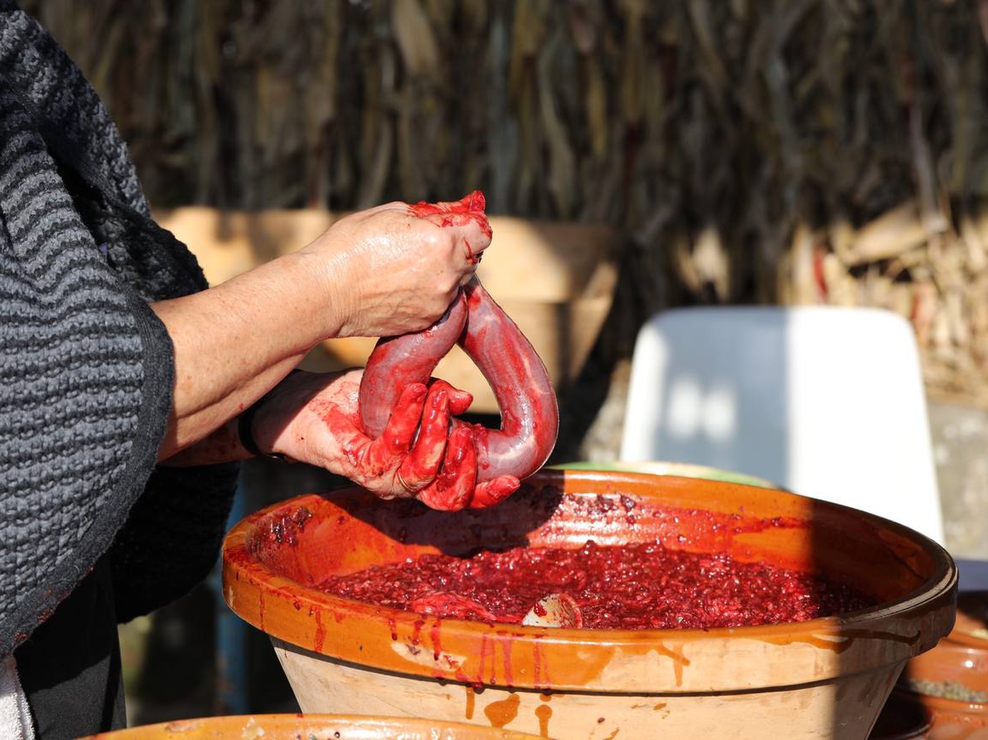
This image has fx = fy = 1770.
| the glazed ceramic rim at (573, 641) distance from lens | 1.2 meters |
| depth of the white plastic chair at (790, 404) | 2.4 meters |
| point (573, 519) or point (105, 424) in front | point (105, 424) |
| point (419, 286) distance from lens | 1.4 meters |
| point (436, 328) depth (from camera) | 1.4 meters |
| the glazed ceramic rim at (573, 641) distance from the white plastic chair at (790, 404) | 1.4 meters |
